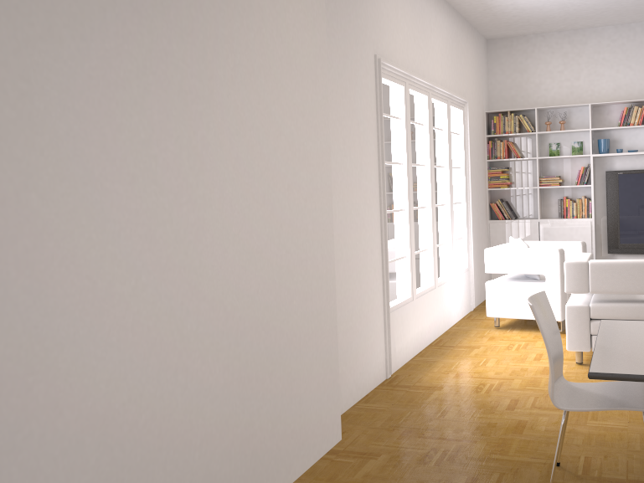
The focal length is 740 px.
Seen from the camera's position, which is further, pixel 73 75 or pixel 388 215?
pixel 388 215

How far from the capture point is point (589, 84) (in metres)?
9.66

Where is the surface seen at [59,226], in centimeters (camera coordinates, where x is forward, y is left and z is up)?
(231, 81, 5)

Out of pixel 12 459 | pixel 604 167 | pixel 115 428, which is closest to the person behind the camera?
pixel 12 459

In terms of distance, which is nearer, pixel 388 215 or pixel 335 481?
pixel 335 481

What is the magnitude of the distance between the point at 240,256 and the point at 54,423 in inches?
49.5

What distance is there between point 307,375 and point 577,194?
22.4ft

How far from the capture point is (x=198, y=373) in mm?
3036

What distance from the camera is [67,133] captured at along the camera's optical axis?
7.69 feet

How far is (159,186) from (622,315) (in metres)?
4.30

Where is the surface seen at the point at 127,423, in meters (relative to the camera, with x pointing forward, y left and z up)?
(2.62, 0.68, -0.63)

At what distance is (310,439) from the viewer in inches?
159

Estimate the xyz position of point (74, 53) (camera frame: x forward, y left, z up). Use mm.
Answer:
(2374, 792, 602)

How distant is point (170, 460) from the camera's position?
2.85m

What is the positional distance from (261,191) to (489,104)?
7325 millimetres

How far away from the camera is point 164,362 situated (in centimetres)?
282

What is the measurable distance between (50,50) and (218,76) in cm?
100

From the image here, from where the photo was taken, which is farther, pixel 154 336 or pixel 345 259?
pixel 345 259

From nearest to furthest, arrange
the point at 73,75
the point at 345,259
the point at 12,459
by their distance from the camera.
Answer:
1. the point at 12,459
2. the point at 73,75
3. the point at 345,259

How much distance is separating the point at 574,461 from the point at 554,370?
2.07ft

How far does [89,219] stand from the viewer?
2.44 meters

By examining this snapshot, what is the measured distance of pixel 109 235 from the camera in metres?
2.53

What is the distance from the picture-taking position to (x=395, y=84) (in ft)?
20.7
